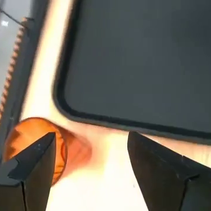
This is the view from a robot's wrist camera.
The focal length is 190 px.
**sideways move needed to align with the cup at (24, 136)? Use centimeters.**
left 8.3

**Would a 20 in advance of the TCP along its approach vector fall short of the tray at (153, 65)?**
no

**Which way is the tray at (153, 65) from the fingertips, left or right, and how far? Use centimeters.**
right 12.9

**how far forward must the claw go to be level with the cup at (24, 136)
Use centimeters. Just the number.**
12.7

